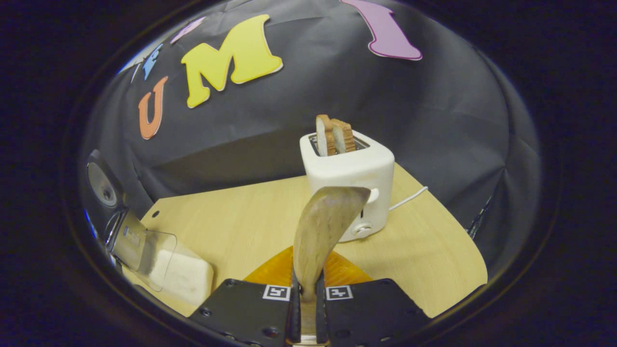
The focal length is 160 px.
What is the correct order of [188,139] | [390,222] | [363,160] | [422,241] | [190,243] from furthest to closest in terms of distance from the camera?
[188,139] > [190,243] > [390,222] > [422,241] > [363,160]

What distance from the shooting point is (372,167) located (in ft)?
0.56

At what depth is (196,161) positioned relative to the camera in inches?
18.73

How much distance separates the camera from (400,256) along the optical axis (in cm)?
19.7

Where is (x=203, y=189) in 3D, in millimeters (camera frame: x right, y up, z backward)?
(-432, -10, -572)

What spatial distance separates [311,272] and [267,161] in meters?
0.43

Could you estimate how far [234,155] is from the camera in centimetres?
45.0

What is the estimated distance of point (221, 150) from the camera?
1.436ft

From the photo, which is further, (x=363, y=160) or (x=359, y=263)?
(x=359, y=263)

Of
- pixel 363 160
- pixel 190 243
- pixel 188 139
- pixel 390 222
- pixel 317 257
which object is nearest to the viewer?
pixel 317 257

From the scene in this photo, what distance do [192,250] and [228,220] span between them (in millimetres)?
142

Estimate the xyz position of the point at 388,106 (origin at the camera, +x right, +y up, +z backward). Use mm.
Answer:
(208, 230, -307)

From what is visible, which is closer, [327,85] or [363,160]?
[363,160]

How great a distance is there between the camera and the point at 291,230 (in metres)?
0.31

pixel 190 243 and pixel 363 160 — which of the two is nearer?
pixel 363 160

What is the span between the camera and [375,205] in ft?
0.66

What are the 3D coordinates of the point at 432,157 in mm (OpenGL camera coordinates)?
(378, 102, -351)

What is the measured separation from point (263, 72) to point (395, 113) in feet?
1.14

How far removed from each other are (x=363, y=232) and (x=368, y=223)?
0.02m

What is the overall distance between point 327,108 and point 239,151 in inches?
11.22

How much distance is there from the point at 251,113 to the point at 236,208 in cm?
29.5

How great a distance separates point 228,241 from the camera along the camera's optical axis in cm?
30.3

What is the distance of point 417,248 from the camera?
19.6cm
